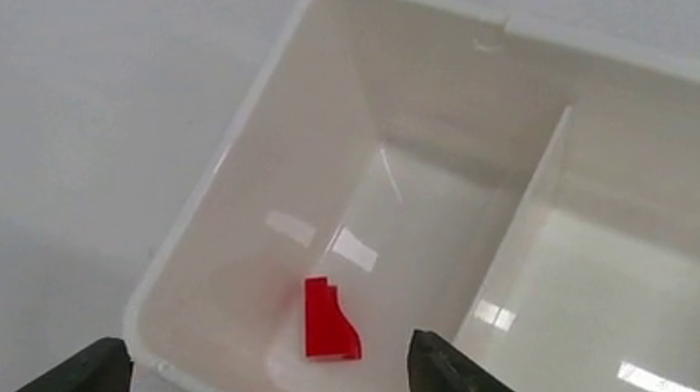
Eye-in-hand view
gripper advance to level with the single red brick located at (331, 320) ... 3.1 in
lateral move to align with the single red brick located at (331, 320) ... 0.8 in right
